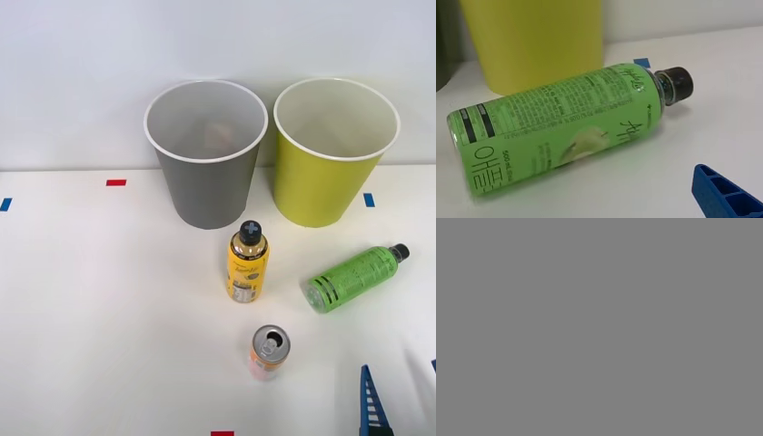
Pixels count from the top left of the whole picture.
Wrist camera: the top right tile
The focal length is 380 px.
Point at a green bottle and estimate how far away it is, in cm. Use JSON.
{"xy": [565, 131], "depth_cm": 27.3}
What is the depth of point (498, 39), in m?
0.425
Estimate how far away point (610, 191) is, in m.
0.267
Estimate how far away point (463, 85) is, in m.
0.515
